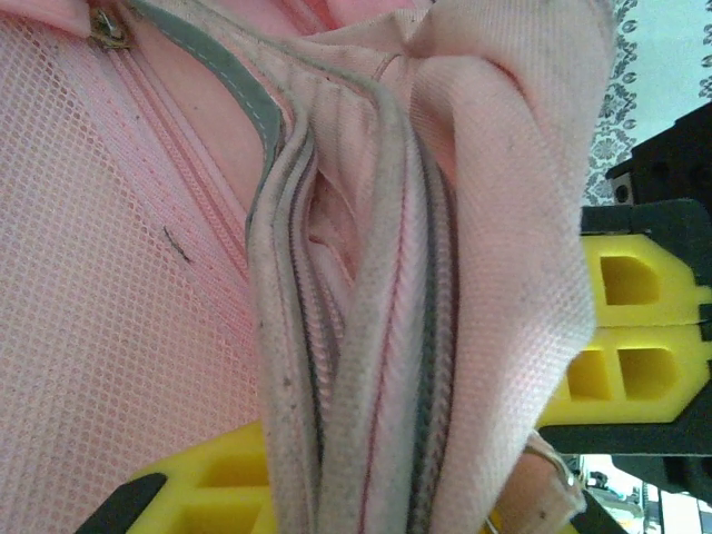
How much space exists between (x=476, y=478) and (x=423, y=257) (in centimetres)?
3.1

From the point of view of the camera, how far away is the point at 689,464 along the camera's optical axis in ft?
0.383

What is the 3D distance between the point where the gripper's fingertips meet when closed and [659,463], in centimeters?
9.4

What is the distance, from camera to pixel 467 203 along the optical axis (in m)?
0.068

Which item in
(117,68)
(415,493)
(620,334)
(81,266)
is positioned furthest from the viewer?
(117,68)

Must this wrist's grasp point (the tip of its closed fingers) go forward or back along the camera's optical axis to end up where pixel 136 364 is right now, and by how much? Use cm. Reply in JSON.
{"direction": "forward", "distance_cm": 2.7}

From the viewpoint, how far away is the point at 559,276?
0.202 feet

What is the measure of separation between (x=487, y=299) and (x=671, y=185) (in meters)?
0.091

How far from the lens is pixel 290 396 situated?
0.067 meters

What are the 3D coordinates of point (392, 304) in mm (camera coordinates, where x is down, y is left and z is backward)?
(5, -6, -65)

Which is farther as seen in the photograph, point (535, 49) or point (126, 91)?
point (126, 91)

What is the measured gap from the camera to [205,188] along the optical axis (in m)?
0.137

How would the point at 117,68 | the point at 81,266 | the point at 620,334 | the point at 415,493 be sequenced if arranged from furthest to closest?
the point at 117,68
the point at 81,266
the point at 620,334
the point at 415,493

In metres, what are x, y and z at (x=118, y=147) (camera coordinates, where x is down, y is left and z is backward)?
(-0.040, 0.074, -0.140)

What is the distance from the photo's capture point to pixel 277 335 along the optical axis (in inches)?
2.81

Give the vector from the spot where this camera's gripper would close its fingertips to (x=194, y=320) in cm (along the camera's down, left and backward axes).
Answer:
(-1.9, 4.7, -3.8)

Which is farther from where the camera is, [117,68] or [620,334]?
[117,68]

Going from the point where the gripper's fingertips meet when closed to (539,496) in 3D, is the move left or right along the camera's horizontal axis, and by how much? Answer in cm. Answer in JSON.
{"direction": "right", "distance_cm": 2.5}

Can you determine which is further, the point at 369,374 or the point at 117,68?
the point at 117,68

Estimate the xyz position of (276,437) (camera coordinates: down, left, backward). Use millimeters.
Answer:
(25, 11, -65)

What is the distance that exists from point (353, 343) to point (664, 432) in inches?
2.86

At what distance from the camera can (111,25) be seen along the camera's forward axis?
0.144 m

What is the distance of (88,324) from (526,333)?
0.114m

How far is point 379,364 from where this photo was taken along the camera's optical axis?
2.46 inches

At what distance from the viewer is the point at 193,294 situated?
0.436 ft

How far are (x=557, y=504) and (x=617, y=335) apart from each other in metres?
0.046

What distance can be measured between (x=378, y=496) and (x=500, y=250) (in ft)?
0.124
